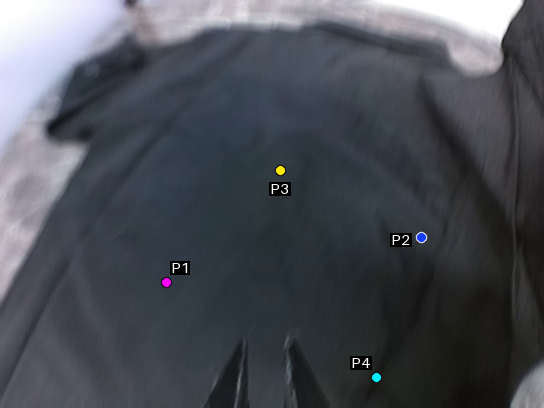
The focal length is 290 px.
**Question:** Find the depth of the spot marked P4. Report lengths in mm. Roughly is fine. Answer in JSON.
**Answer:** {"answer_mm": 149}

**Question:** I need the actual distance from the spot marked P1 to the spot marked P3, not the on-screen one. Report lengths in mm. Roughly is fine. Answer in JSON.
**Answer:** {"answer_mm": 124}

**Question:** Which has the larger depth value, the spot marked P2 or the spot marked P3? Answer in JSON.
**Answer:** {"answer": "spot marked P3"}

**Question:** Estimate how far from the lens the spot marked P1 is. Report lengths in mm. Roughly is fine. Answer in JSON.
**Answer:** {"answer_mm": 205}

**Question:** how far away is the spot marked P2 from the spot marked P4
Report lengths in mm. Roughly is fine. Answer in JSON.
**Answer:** {"answer_mm": 99}

